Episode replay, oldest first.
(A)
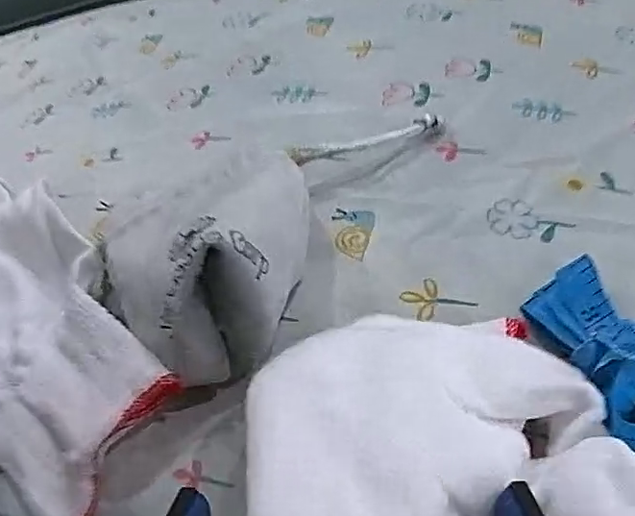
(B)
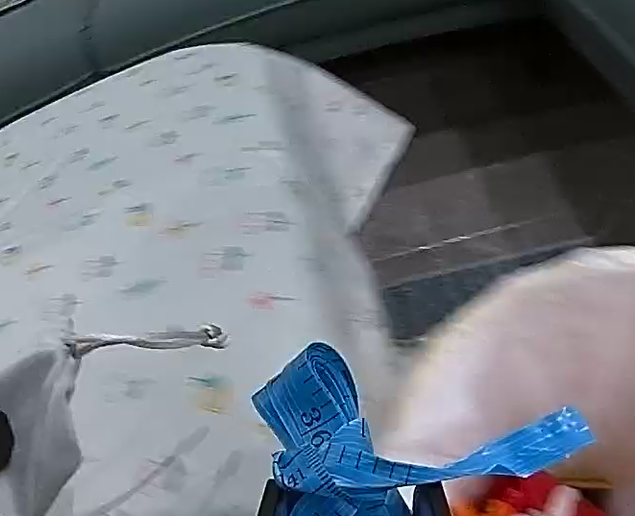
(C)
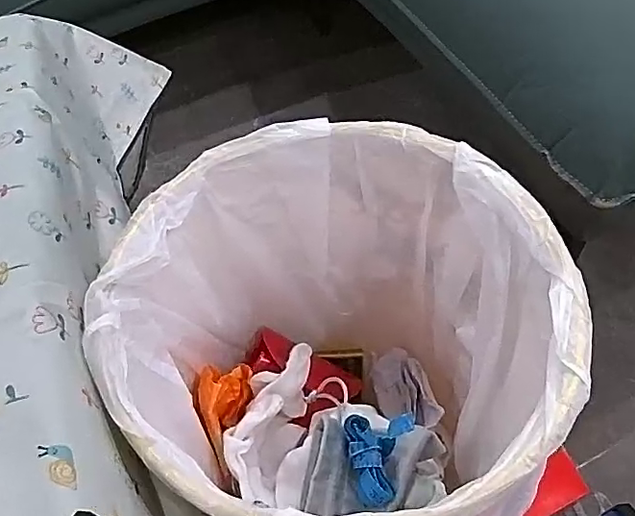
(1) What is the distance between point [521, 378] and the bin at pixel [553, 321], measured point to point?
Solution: 2.7 inches.
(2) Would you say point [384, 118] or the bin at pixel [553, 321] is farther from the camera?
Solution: Point [384, 118].
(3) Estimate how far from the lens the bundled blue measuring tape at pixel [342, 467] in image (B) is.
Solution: 4.7 inches.
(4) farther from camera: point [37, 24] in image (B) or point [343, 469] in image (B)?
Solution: Point [37, 24] in image (B).
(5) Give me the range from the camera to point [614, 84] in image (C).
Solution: 17.2 inches.
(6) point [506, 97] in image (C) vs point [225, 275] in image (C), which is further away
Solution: Point [506, 97] in image (C).
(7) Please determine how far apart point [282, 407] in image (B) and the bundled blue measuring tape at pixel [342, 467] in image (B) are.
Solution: 0.9 inches.
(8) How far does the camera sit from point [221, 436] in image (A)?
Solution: 6.0 inches.
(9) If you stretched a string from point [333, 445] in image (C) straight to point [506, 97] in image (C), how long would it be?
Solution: 13.8 inches.
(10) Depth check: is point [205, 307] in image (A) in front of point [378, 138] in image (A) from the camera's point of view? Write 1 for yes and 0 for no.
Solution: 1
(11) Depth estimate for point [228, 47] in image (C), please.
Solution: 45.9 inches.
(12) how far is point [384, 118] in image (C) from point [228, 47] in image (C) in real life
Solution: 15.7 inches.
